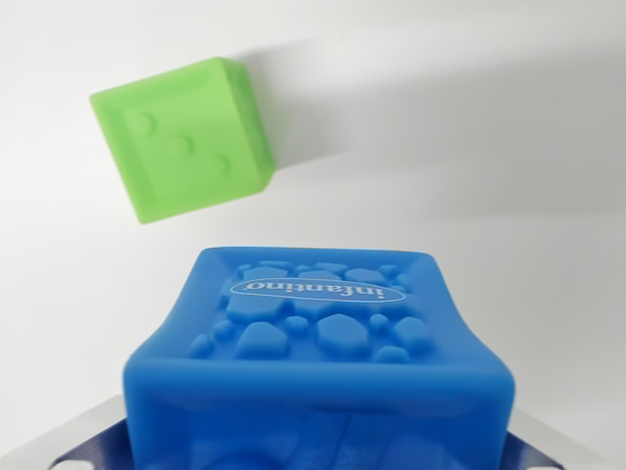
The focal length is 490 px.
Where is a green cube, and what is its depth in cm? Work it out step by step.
Pixel: (183, 139)
Opposite edges: (165, 73), (205, 207)
Size in the image = √((205 - 165)² + (207 - 73)²) = 140 px
Actual size ≈ 5.4 cm
Distance = focal length · actual size / size in the image = 490 · 5.4 / 140 = 18.9 cm
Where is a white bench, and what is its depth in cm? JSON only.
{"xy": [510, 127], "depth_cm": 24.8}
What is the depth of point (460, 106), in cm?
24.5
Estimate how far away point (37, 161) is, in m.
0.26
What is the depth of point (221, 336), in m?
0.08
